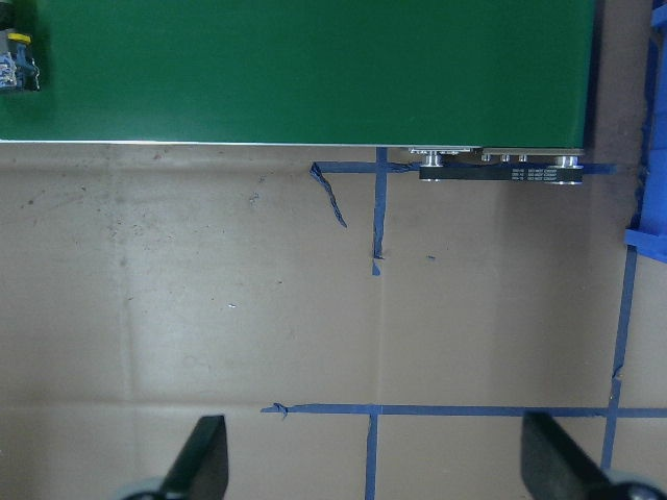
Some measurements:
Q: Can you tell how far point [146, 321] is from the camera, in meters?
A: 0.472 m
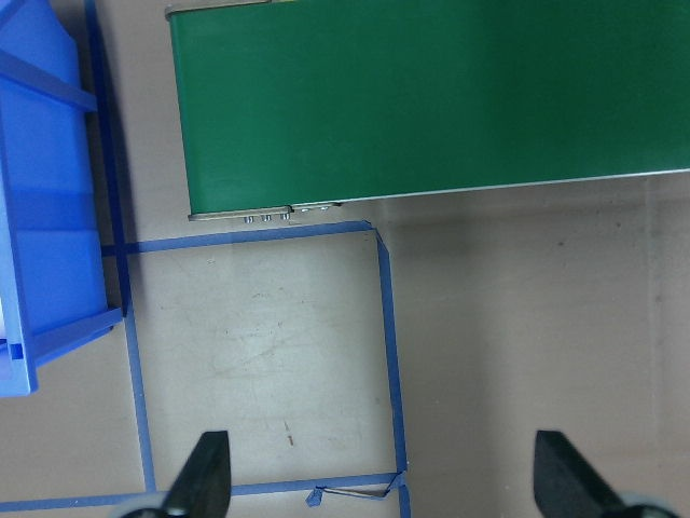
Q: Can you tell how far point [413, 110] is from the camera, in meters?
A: 0.376 m
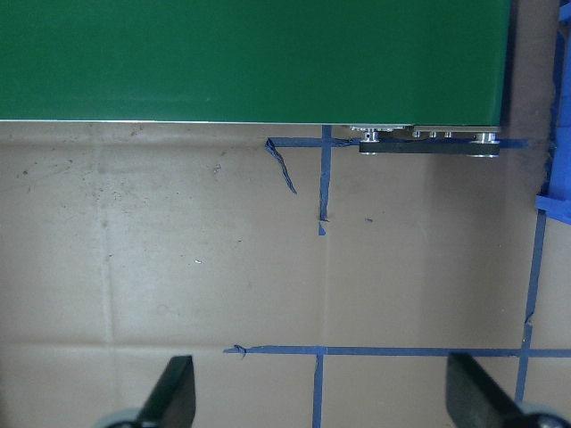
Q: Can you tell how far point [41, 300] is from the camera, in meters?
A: 0.478 m
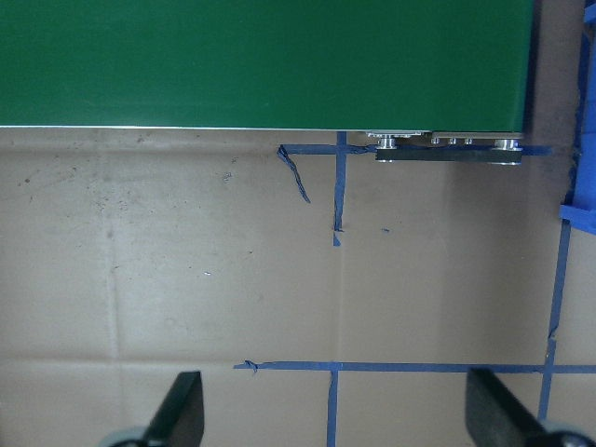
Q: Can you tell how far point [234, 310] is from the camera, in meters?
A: 0.474 m
